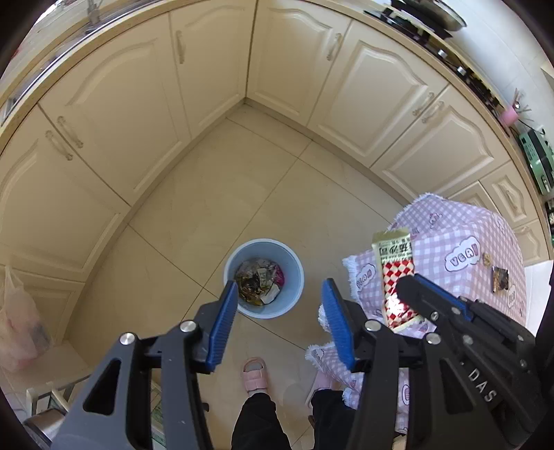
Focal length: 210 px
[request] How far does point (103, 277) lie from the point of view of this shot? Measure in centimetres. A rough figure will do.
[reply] 73 cm.
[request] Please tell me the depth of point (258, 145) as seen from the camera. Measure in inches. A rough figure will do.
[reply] Looks like 42 in.
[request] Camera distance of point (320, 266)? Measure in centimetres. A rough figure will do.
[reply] The camera is 93 cm from point (320, 266).
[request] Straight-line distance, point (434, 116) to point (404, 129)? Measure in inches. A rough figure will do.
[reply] Close to 6 in.
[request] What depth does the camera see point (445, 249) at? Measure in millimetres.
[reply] 315 mm or so.
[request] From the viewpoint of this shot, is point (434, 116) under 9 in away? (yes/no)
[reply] No
